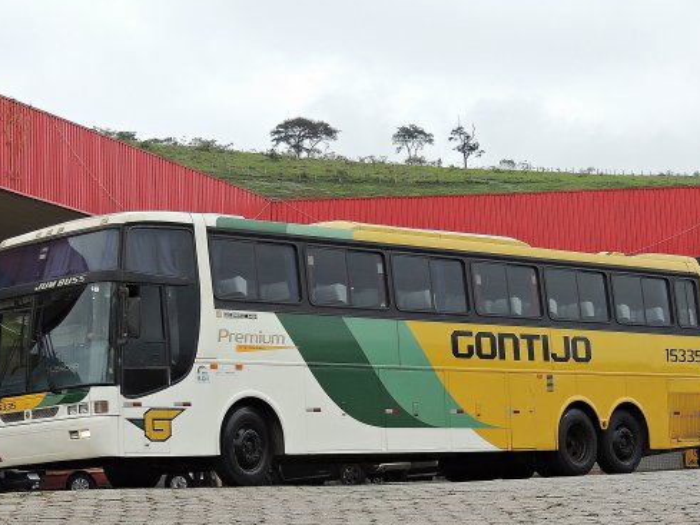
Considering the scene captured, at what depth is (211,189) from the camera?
107 ft

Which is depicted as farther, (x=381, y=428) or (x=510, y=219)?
(x=510, y=219)

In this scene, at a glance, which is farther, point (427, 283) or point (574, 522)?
point (427, 283)

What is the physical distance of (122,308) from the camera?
17086 millimetres

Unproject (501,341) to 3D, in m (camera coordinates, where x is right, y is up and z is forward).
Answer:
(2.20, -1.14, 21.91)

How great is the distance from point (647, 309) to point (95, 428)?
10900 millimetres

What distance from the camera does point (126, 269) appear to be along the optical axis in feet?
57.1

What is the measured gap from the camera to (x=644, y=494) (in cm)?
1473

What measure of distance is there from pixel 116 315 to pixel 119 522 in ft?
16.0

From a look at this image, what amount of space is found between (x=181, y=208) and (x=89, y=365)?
14.4m

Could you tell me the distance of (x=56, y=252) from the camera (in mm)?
18117

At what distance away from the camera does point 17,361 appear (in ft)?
58.3

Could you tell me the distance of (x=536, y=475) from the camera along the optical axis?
2590 cm

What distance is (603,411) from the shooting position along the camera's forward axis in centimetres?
2342

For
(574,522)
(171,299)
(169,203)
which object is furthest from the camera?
(169,203)

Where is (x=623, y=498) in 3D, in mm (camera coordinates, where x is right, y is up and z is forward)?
(2587, -2235, 14330)

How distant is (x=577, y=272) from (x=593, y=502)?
976 centimetres

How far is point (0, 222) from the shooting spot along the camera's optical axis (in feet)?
99.7

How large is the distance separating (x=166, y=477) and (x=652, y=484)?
6.66 metres

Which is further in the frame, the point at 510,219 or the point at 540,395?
the point at 510,219

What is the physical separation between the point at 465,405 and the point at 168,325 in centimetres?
537

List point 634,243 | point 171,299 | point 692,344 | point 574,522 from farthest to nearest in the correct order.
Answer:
point 634,243, point 692,344, point 171,299, point 574,522

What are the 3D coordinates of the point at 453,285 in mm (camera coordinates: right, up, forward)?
(1452, -323, 21326)
